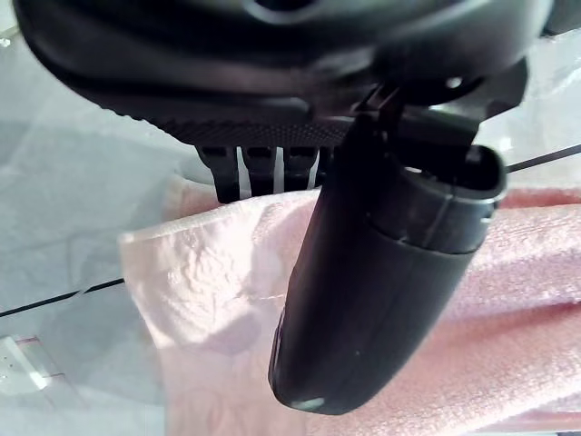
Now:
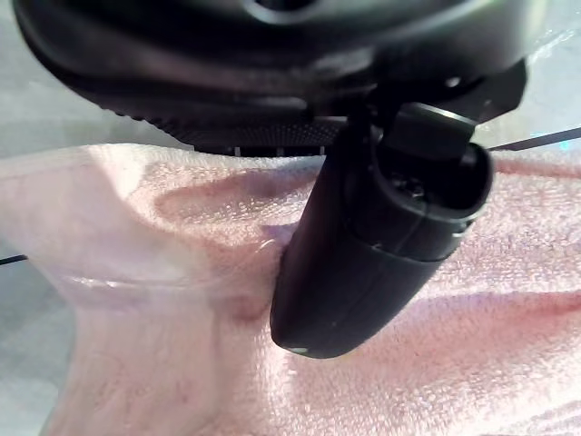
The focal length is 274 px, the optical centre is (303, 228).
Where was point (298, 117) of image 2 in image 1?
on the gripper
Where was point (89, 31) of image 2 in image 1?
on the gripper
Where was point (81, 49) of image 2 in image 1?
on the gripper
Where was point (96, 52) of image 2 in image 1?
on the gripper
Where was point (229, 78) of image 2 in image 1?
on the gripper
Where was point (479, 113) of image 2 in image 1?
on the gripper
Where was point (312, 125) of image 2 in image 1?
on the gripper
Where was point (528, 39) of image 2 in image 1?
on the gripper
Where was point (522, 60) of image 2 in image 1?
on the gripper
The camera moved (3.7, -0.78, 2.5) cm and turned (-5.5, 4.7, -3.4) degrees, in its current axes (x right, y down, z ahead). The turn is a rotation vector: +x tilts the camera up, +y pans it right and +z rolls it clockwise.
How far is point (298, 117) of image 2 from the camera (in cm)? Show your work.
Match in image 1: it moves with the camera, so can't triangulate
Depth by eye: about 5.7 cm
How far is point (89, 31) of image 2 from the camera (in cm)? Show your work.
Match in image 1: it moves with the camera, so can't triangulate
Depth by eye: about 4.0 cm
